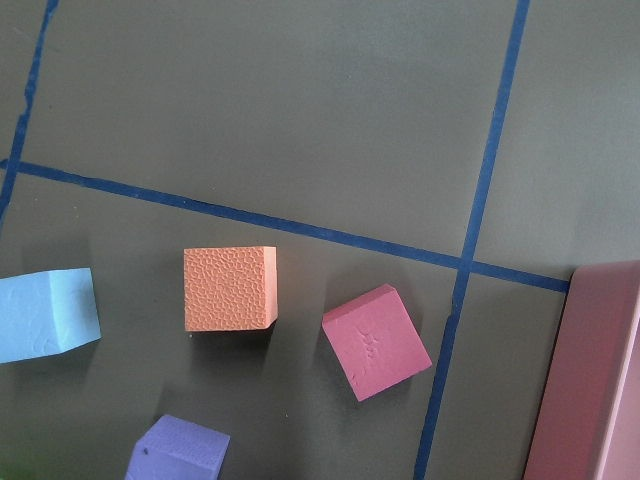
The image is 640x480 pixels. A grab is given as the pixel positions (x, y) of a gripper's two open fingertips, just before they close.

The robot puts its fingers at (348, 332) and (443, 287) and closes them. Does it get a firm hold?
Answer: No

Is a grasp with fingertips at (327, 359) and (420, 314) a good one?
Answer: Yes

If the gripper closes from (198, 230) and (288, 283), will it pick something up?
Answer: Yes

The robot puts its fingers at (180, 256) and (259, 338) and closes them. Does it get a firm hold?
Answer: Yes

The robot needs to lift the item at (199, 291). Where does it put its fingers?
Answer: [[182, 287], [286, 284]]

